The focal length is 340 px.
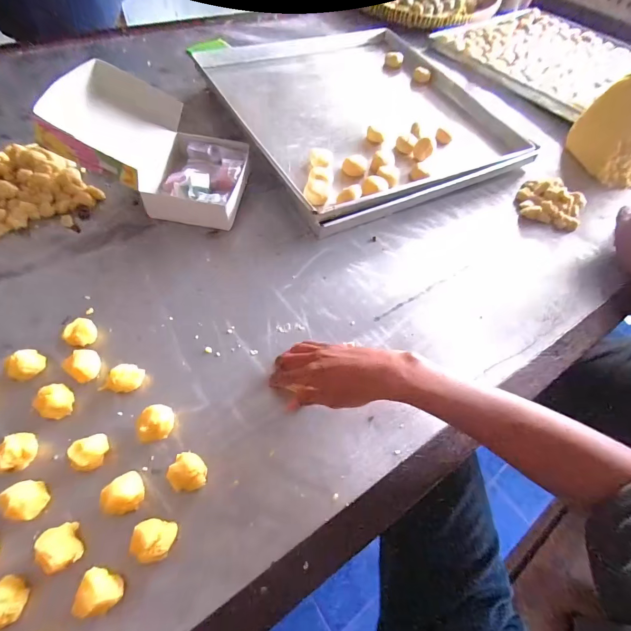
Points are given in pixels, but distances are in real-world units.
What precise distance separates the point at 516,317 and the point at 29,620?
1.981ft

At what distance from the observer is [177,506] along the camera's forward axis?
31.6cm

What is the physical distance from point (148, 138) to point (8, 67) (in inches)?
20.06

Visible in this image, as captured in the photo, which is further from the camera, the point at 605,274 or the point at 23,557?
the point at 605,274

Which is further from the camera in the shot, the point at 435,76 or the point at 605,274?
the point at 435,76

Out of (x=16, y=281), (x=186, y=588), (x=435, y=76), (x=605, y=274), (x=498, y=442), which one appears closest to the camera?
(x=186, y=588)

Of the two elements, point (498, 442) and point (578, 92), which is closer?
point (498, 442)

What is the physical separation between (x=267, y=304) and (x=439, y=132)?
50.6 cm

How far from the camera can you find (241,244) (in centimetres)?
50.5

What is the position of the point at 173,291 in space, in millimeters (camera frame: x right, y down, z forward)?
(-187, -32, 451)

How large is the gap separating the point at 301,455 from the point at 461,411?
0.539 feet

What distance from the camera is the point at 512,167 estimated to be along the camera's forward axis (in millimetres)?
657

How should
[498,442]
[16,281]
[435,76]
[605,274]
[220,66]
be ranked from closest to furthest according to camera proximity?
[498,442] < [16,281] < [605,274] < [220,66] < [435,76]

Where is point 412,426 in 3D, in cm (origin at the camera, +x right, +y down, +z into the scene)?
(10.8, 12.3, 37.8)

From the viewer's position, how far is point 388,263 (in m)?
0.514

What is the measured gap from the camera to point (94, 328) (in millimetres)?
404

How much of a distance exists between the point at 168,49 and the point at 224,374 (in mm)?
832

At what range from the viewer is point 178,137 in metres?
0.589

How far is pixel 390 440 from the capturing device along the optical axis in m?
0.369

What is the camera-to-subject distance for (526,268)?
54.1cm

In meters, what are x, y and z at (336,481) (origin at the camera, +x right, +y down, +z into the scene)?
(0.021, 0.166, 0.342)

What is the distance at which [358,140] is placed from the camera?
63.9 cm

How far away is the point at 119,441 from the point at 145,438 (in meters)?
0.038
